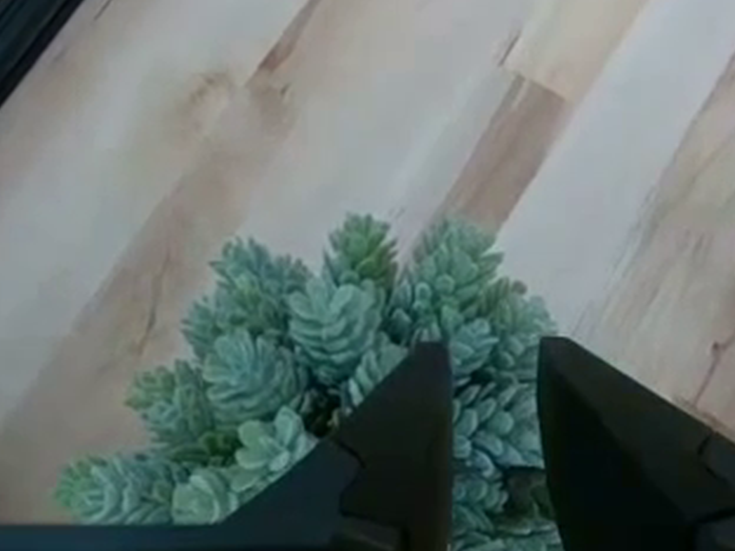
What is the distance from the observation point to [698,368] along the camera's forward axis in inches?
11.35

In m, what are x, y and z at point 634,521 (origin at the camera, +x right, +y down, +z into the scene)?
(0.024, 0.022, 0.069)

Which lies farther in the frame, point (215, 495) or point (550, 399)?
point (215, 495)

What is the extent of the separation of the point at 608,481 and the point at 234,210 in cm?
27.5

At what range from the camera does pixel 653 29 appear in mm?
320

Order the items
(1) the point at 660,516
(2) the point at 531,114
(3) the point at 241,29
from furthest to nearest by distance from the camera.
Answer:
(3) the point at 241,29
(2) the point at 531,114
(1) the point at 660,516

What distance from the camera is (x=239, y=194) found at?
334 millimetres

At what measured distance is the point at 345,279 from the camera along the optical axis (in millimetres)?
210

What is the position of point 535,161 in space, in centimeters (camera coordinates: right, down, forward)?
(7.1, -4.8, 31.6)

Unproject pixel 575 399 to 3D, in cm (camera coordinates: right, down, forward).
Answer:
(2.3, 1.4, 8.4)

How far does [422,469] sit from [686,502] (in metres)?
0.02

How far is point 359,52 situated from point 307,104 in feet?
0.11

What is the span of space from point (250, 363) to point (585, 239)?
0.18 meters

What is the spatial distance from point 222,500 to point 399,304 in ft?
0.21

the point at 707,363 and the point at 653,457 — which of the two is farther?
the point at 707,363

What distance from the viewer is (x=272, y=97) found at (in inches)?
13.45

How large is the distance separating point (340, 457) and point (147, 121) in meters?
0.31

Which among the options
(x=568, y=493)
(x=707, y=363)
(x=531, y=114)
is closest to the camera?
(x=568, y=493)

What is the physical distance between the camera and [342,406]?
0.18 m

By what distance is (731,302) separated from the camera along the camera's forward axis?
11.47 inches

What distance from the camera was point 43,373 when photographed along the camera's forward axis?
0.33m

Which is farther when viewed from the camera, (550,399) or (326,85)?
(326,85)

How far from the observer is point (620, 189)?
0.31 meters
